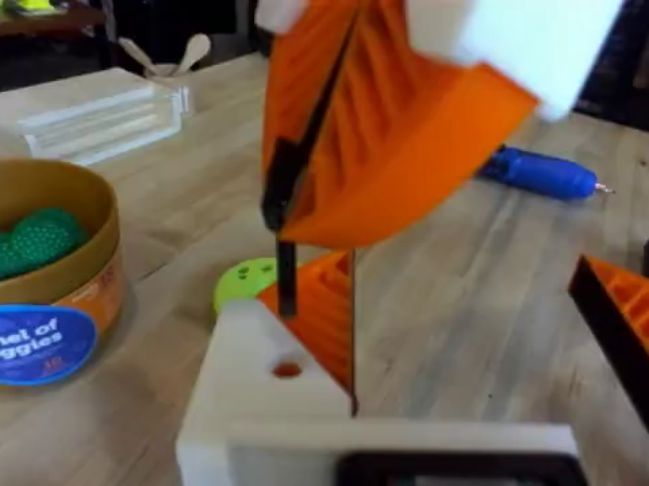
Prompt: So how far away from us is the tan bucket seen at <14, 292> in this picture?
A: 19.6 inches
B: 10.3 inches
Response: B: 10.3 inches

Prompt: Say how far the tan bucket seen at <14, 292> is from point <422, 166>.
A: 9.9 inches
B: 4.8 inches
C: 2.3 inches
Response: A: 9.9 inches

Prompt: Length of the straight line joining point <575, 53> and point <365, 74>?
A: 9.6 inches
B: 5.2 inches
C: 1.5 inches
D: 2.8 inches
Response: C: 1.5 inches

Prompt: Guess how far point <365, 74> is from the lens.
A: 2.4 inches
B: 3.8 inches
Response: B: 3.8 inches

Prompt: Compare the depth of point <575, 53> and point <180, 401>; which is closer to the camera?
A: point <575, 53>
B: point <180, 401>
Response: A: point <575, 53>

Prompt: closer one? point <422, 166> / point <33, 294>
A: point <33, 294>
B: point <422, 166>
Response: B: point <422, 166>

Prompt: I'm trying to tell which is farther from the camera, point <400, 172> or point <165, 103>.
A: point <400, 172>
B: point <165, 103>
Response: B: point <165, 103>

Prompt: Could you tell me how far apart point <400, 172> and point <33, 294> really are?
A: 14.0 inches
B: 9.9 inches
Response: B: 9.9 inches

